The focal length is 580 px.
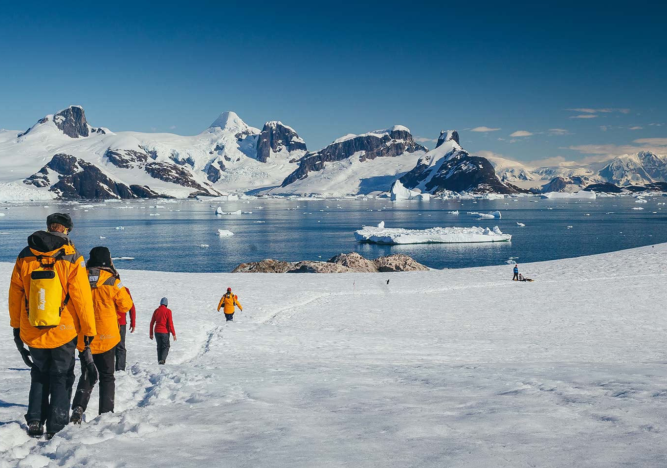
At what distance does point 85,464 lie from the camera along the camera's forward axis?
17.7ft

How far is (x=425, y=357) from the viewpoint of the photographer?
13.5 metres

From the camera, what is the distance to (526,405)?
7.60 metres

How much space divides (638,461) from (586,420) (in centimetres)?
140

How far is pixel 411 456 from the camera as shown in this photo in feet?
18.4

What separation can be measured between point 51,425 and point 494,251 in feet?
200

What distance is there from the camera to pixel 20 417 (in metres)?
7.09

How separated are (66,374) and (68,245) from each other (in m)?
1.49

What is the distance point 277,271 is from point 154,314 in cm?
3035

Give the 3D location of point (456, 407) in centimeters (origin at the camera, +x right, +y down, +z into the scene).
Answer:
(157, 223, 754)

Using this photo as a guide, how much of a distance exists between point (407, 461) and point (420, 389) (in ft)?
11.8

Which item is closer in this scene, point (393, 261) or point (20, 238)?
point (393, 261)

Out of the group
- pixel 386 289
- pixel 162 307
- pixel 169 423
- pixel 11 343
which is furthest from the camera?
pixel 386 289

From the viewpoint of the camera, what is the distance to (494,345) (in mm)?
15413

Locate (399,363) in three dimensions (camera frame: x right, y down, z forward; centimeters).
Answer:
(137, 276, 1238)

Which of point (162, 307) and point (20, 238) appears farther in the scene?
point (20, 238)

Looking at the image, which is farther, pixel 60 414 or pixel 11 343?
pixel 11 343

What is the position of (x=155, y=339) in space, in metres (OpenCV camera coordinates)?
(-4.98, 2.96, 15.82)

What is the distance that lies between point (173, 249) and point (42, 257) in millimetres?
62703

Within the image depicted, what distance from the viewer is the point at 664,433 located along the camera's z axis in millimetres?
6251

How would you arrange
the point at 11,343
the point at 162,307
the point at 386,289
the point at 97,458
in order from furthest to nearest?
the point at 386,289, the point at 11,343, the point at 162,307, the point at 97,458

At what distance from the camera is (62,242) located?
5989 millimetres

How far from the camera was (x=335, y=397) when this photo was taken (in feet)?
27.3
